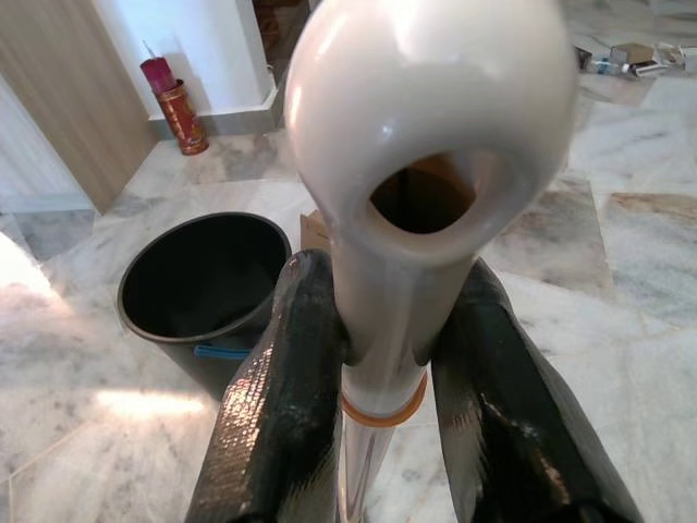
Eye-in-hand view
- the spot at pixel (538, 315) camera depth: 89.9cm
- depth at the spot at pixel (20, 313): 110.5cm
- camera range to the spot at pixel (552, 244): 102.3cm
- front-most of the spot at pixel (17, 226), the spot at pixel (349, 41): the spot at pixel (349, 41)
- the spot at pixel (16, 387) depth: 95.1cm
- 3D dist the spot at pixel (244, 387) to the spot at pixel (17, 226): 165.8cm
